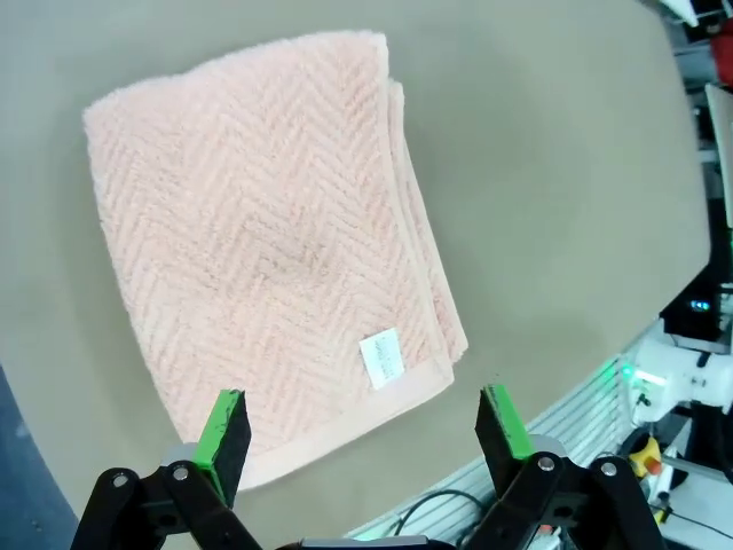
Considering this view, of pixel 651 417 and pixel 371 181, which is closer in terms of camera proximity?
pixel 371 181

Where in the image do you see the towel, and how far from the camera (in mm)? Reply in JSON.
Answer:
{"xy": [270, 241], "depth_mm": 235}

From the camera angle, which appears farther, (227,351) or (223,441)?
(227,351)

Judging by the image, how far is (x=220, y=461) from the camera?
0.119 metres

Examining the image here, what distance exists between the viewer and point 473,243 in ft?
1.232

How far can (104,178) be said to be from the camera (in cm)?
19.5

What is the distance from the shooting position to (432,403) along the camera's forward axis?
365 mm

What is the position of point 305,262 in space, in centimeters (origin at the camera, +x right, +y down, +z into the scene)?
(-3.6, -1.1, 24.5)

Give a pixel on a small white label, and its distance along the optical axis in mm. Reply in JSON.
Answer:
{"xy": [381, 356], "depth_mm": 271}

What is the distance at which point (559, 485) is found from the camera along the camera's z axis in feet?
0.304

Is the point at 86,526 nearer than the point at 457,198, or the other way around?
the point at 86,526

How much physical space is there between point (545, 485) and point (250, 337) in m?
0.184

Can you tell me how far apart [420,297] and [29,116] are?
0.305m

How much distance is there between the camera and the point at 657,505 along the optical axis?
2.739 ft

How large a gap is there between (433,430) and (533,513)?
0.300m

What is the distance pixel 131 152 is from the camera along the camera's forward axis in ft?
0.656

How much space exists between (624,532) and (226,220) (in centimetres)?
22.6

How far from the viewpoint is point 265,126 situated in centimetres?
22.6

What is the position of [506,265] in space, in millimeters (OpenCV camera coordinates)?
(141, -16, 398)
